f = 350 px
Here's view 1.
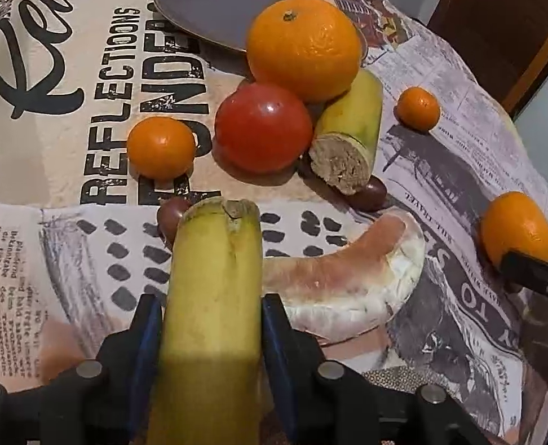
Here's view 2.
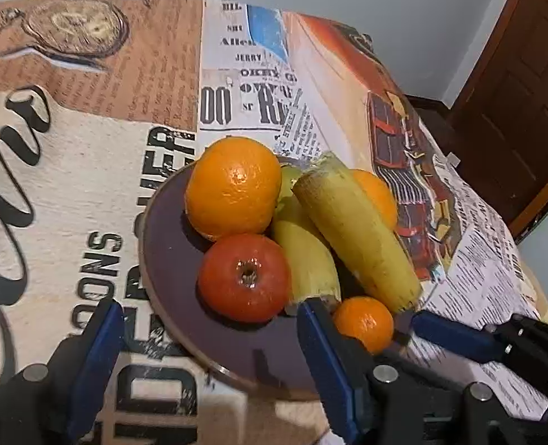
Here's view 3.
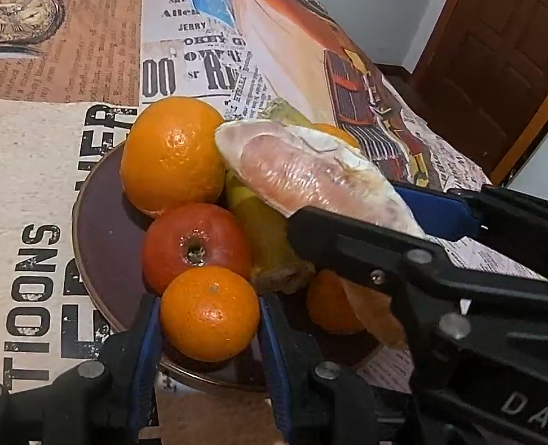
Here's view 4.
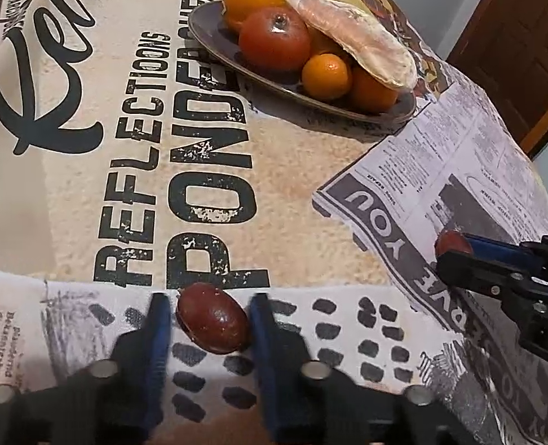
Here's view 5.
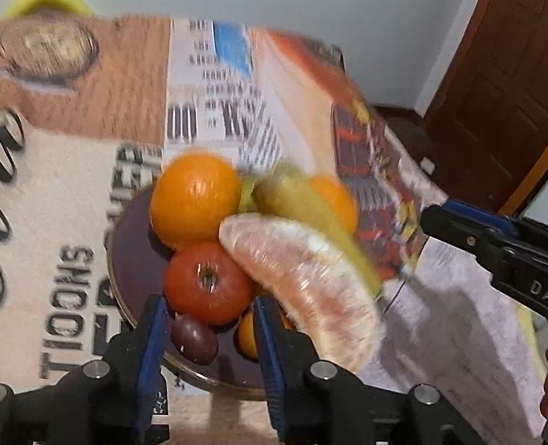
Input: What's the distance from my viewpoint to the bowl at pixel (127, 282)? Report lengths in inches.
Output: Along the camera's viewing axis, the bowl at pixel (127, 282) is 7.2 inches out.
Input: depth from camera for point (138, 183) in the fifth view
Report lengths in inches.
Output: Point (138, 183) in the fifth view appears at a camera distance of 10.3 inches.
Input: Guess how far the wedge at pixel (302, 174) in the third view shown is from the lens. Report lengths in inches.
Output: The wedge at pixel (302, 174) in the third view shown is at a depth of 4.8 inches.
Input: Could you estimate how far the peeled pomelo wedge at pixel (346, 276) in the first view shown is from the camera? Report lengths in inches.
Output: Looking through the camera, the peeled pomelo wedge at pixel (346, 276) in the first view shown is about 5.6 inches away.
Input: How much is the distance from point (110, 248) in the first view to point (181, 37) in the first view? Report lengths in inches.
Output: The vector from point (110, 248) in the first view to point (181, 37) in the first view has a length of 7.1 inches.
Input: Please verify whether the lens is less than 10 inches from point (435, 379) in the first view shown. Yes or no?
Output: Yes
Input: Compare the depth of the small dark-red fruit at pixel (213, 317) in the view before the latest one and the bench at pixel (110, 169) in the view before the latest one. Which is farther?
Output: Depth comparison of the small dark-red fruit at pixel (213, 317) in the view before the latest one and the bench at pixel (110, 169) in the view before the latest one: the farther is the bench.
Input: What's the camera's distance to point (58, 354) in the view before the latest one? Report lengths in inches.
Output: The estimated depth of point (58, 354) in the view before the latest one from the camera is 3.8 inches.
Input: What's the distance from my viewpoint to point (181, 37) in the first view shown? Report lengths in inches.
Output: The range from the camera to point (181, 37) in the first view shown is 9.1 inches.
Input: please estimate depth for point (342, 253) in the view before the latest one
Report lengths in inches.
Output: From where the picture was taken, point (342, 253) in the view before the latest one is about 6.4 inches away.
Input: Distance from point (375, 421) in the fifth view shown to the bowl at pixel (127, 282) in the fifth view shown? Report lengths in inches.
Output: From the bowl at pixel (127, 282) in the fifth view shown to point (375, 421) in the fifth view shown it is 6.3 inches.
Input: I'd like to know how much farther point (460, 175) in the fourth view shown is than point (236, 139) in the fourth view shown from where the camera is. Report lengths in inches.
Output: The depth of point (460, 175) in the fourth view shown exceeds that of point (236, 139) in the fourth view shown by 3.0 inches.
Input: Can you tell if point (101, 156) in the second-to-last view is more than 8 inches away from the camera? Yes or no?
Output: No
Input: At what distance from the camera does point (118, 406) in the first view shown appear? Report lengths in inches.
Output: Point (118, 406) in the first view shown lies at roughly 2.5 inches from the camera.
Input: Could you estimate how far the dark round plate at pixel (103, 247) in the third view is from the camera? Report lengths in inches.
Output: The z-distance from the camera to the dark round plate at pixel (103, 247) in the third view is 6.0 inches.
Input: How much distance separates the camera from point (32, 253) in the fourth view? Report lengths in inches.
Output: By my estimate, point (32, 253) in the fourth view is 4.5 inches from the camera.
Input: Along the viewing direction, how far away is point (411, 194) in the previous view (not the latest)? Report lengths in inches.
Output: The image puts point (411, 194) in the previous view (not the latest) at a depth of 8.2 inches.
